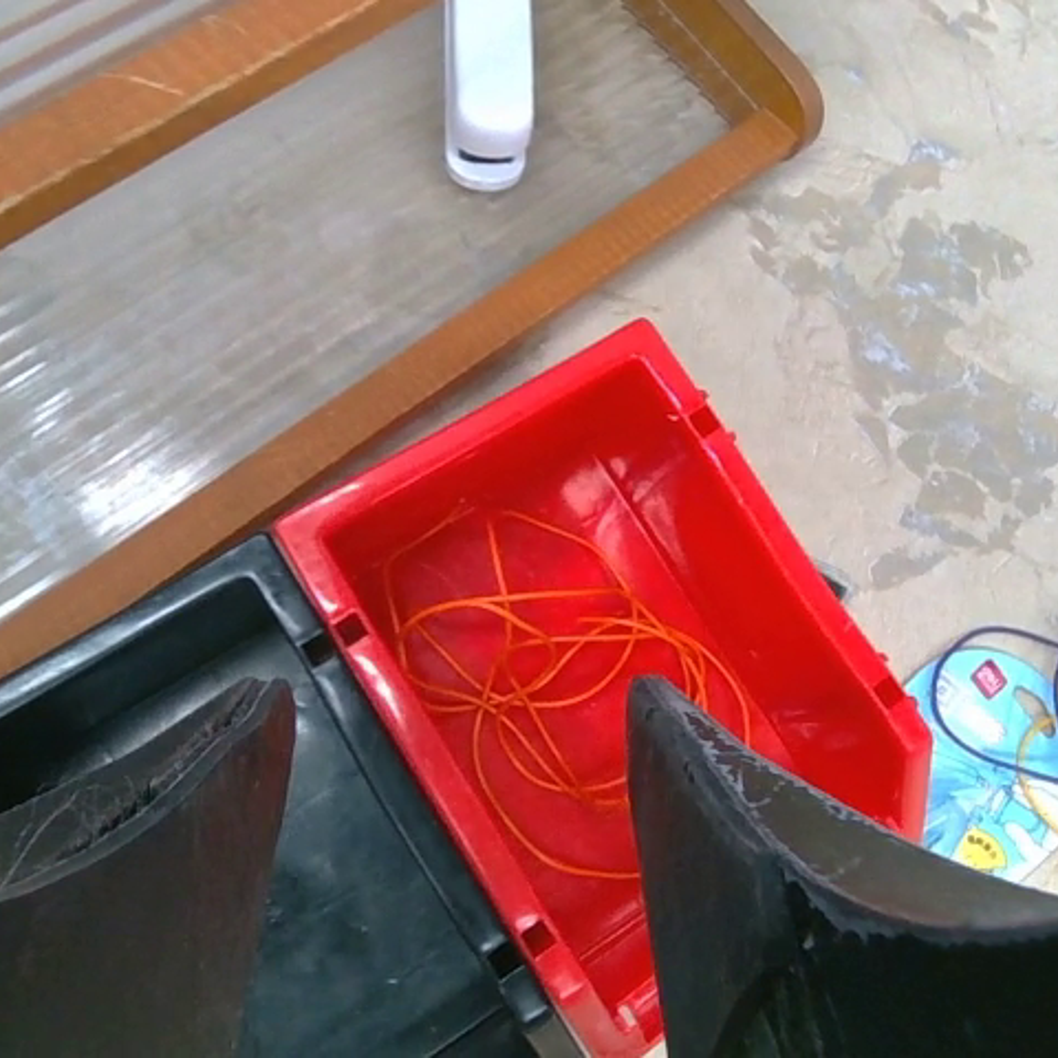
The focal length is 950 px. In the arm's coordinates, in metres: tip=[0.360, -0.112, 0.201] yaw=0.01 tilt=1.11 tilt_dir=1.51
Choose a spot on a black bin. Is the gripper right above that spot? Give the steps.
Black bin: at (391, 975)
Going straight down, the gripper lands at: (419, 739)
Error right in the picture ~ -0.002 m
Error up in the picture ~ -0.068 m
Picture right, in the arm's axes = (cos(yaw), sin(yaw)) = (cos(0.01), sin(0.01)) = (1.000, 0.010)
Picture up, in the arm's axes = (-sin(yaw), cos(yaw)) = (-0.010, 1.000)
Move = error right * picture right + error up * picture up = -0.002 * (1.000, 0.010) + (-0.068) * (-0.010, 1.000) = (-0.001, -0.068) m
Target = tip + move = (0.360, -0.112) + (-0.001, -0.068) = (0.359, -0.180) m
Length of the move = sqrt((-0.001)**2 + (-0.068)**2) = 0.068 m
Lined up (within 0.02 m)? 0.068 >= 0.02, so no
